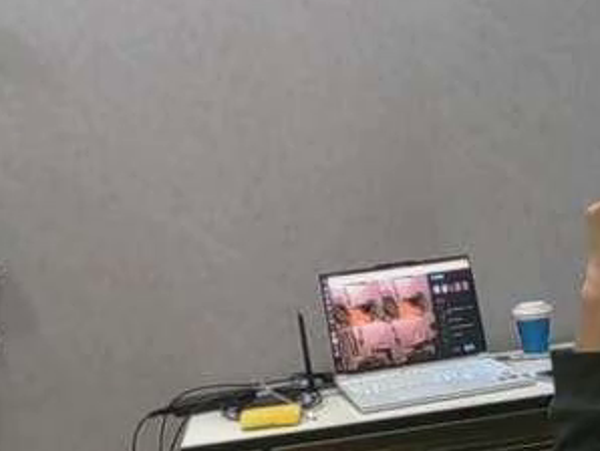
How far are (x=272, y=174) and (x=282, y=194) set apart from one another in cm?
5.3

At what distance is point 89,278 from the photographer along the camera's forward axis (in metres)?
1.883

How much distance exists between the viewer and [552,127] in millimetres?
1960

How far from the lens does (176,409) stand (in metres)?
1.637

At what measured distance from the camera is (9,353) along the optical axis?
1.866m

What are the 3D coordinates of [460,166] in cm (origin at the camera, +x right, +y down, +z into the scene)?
(38.9, -14.0, 194.5)

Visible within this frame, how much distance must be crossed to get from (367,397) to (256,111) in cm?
76.2

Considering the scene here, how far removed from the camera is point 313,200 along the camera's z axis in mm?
1921

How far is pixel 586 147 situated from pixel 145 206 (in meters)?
1.080

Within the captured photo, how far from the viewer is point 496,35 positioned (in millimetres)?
1958

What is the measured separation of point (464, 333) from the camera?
1.731 metres

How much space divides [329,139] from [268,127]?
0.146 meters

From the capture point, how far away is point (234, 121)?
6.281 ft

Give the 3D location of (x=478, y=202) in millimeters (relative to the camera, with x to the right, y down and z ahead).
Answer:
(435, -53, 1945)

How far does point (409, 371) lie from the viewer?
5.476 feet

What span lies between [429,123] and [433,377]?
65.5 cm

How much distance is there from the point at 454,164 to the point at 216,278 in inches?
25.10

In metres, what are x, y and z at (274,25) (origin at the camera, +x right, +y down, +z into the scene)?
(-0.058, -0.465, 1.927)
